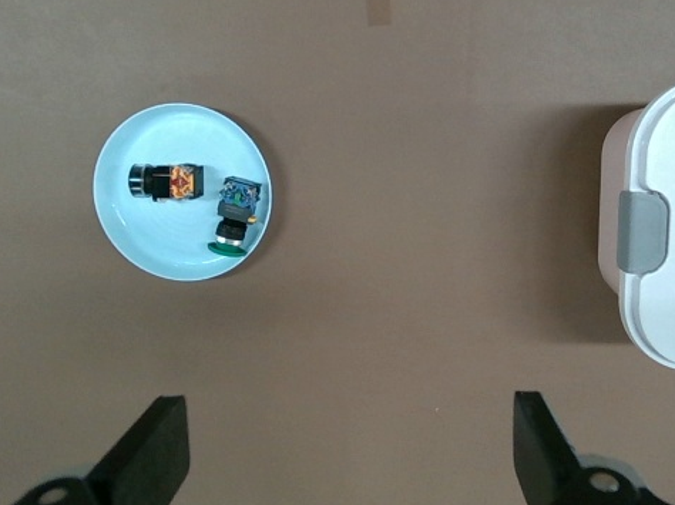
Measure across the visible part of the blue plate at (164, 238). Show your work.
True size: about 18.5 cm
Edge pixels: (182, 104), (182, 280)
Apparent size = 280 - 104 = 176 px
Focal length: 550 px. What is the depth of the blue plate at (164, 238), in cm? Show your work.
Distance = focal length * true size / apparent size = 550 * 18.5 / 176 = 57.8 cm
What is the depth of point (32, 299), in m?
0.605
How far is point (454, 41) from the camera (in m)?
0.560
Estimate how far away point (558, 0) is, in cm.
55.2
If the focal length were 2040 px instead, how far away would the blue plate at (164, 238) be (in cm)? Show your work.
Distance = focal length * true size / apparent size = 2040 * 18.5 / 176 = 214.4 cm
